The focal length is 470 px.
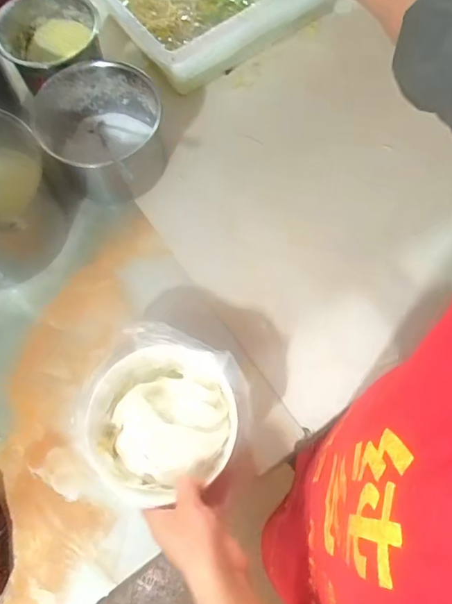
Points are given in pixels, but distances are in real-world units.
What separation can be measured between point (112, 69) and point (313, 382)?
1.567ft

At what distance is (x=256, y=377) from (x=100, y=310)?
21.4 cm

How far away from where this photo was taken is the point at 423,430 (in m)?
0.24

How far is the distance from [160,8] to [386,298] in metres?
0.56

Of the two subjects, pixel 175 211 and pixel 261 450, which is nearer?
pixel 261 450

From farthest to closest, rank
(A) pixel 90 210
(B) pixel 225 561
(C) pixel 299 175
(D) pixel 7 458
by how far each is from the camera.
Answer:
(C) pixel 299 175
(A) pixel 90 210
(D) pixel 7 458
(B) pixel 225 561

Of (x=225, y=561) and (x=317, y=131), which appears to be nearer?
(x=225, y=561)

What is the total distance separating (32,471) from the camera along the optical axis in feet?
1.80

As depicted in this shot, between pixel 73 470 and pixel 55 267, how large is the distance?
0.25 meters

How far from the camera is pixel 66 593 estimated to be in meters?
0.51

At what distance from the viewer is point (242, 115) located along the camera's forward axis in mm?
707

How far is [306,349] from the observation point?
58.5 centimetres

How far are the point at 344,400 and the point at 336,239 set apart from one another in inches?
8.91

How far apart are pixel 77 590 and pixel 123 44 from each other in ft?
2.51

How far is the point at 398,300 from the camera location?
61.2 cm

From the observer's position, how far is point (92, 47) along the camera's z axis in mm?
658

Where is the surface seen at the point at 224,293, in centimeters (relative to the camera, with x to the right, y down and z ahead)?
(-0.2, -1.1, 61.4)

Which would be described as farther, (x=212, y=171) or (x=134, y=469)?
(x=212, y=171)

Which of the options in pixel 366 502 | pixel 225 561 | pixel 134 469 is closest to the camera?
pixel 366 502

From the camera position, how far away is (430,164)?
66.6cm

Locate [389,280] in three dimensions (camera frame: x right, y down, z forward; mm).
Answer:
(217, -28, 627)

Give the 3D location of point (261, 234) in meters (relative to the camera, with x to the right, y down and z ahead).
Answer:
(0.049, -0.094, 0.659)

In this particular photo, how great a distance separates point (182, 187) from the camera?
66.3 cm
